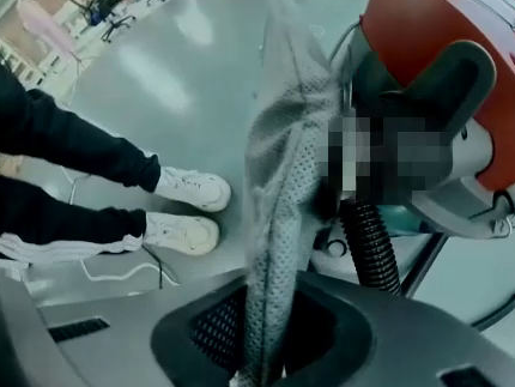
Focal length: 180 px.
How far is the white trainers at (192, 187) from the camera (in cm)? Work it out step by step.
True size ≈ 18.3 cm
Edges: (160, 178), (229, 198)
Apparent size = √((229 − 160)² + (198 − 178)²) = 72 px
Depth = focal length × true size ÷ apparent size = 180 × 18.3 ÷ 72 = 45.8 cm
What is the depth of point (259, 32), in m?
0.725
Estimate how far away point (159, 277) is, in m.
0.443
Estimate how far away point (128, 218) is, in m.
0.347
